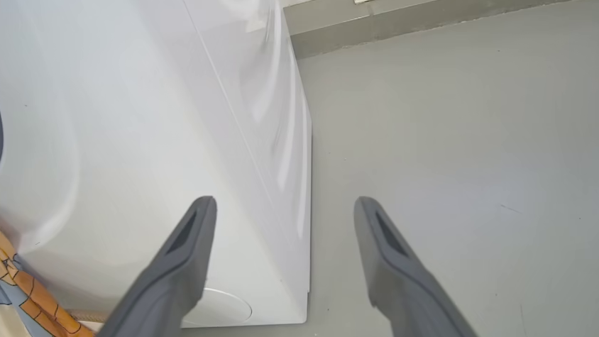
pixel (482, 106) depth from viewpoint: 0.604 m.
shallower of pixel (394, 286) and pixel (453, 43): Pixel (394, 286).
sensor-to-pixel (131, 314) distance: 0.061 m.
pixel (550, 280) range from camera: 0.389 m.
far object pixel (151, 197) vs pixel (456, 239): Pixel (456, 239).
